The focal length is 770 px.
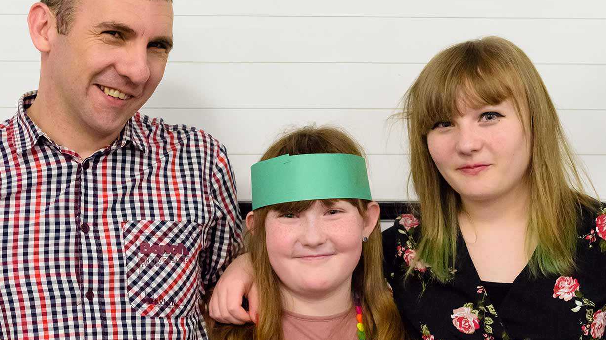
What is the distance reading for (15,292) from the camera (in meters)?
1.33

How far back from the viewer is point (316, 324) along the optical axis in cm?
147

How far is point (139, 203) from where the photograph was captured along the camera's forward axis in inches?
55.6

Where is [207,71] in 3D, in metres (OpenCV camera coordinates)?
(-0.23, -0.23, 1.84)

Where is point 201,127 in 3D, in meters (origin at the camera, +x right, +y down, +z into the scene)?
(-0.24, -0.10, 1.85)

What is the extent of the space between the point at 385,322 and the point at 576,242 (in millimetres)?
375

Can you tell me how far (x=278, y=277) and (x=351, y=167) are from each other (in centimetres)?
25

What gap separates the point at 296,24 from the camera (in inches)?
73.1

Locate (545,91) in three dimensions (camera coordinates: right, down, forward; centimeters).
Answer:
(44, -14, 147)

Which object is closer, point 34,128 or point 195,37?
point 34,128

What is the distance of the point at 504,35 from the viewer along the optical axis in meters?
1.92

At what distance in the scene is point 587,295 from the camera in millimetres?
1408

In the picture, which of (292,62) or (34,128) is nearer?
(34,128)

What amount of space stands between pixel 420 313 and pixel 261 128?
24.7 inches

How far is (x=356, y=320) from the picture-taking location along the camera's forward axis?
4.91ft

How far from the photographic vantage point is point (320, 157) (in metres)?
1.41

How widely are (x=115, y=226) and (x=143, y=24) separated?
0.36 metres

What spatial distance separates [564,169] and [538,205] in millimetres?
101

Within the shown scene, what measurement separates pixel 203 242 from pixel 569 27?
106cm

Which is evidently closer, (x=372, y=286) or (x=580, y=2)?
(x=372, y=286)

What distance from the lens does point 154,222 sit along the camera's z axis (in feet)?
4.62
